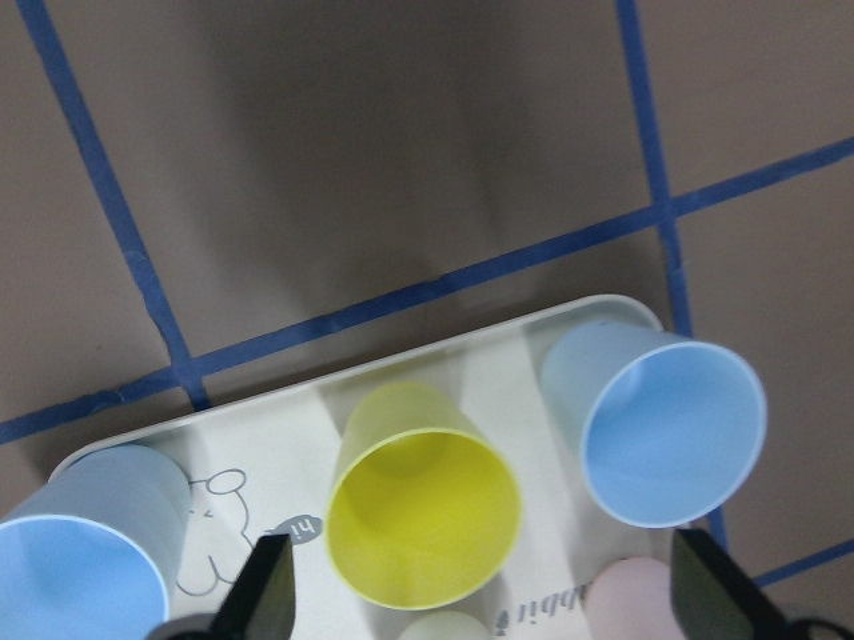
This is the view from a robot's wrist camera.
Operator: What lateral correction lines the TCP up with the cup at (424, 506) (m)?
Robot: It's 0.016 m to the left.
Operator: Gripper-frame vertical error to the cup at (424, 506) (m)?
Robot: It's 0.039 m down in the gripper's frame.
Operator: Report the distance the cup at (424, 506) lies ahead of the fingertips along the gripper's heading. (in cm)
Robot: 11.6 cm or so.
